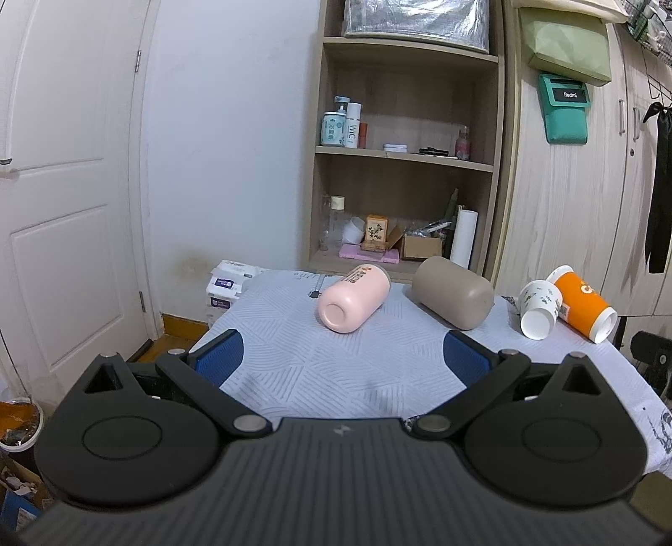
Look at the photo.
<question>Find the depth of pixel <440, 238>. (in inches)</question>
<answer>36.1 in</answer>
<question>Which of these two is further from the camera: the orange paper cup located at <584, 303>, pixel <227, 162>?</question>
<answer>pixel <227, 162></answer>
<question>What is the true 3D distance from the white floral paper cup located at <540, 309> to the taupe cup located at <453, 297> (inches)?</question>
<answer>5.2 in</answer>
